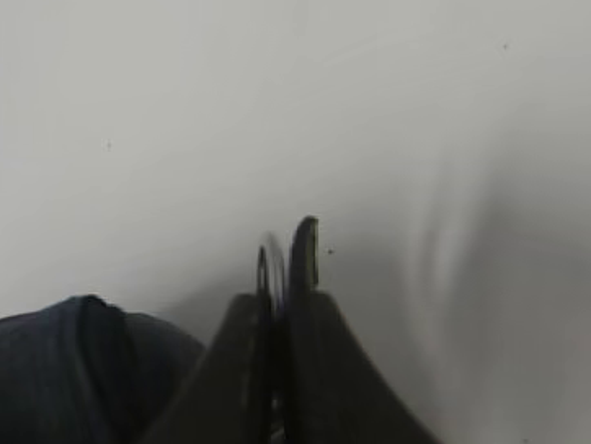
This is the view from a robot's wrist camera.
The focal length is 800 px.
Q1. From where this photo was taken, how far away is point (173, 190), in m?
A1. About 0.254 metres.

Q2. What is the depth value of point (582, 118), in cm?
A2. About 19.4 centimetres.

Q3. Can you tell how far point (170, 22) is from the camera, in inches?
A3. About 11.0 inches.

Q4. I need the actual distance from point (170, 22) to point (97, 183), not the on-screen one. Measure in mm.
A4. About 62 millimetres.

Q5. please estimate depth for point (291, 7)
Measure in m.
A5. About 0.254 metres.

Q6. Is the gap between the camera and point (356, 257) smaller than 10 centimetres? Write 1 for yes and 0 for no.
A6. 0

